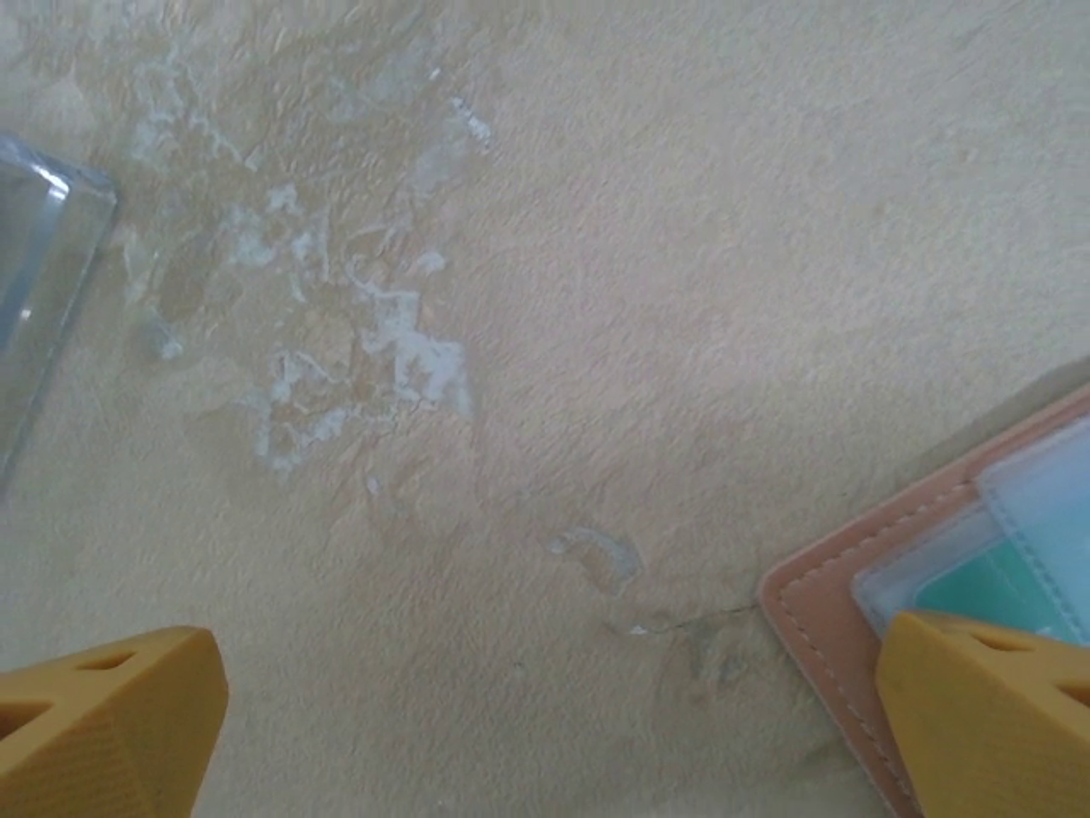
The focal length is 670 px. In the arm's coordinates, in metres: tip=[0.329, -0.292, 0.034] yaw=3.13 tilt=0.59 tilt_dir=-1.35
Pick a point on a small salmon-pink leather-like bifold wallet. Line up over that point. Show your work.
Small salmon-pink leather-like bifold wallet: pixel (808, 600)
Spot straight below the gripper: (557, 624)
Error right in the image ≈ 0.039 m
Error up in the image ≈ 0.005 m
Image right, in the arm's axes = (cos(yaw), sin(yaw)) = (cos(3.13), sin(3.13)) = (-1.000, 0.012)
Image up, in the arm's axes = (-sin(yaw), cos(yaw)) = (-0.012, -1.000)
Move = error right · image right + error up · image up = 0.039 · (-1.000, 0.012) + 0.005 · (-0.012, -1.000) = (-0.039, -0.005) m
Goal = tip + move = (0.329, -0.292) + (-0.039, -0.005) = (0.290, -0.297) m
Length of the move = √((-0.039)² + (-0.005)²) = 0.039 m
Lined up to begin with (within 0.02 m)? 0.039 ≥ 0.02, so no
